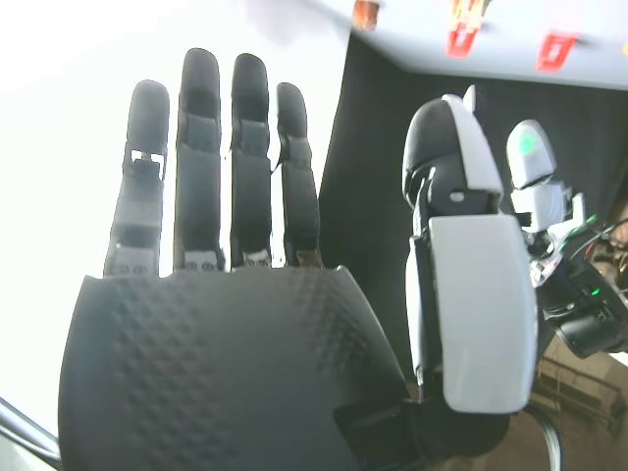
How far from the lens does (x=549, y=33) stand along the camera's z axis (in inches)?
15.36

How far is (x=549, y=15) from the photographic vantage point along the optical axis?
0.349 metres

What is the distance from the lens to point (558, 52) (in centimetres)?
39.8

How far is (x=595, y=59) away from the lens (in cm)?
43.7

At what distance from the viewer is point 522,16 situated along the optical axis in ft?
1.186

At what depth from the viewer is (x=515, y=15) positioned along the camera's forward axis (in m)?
0.362
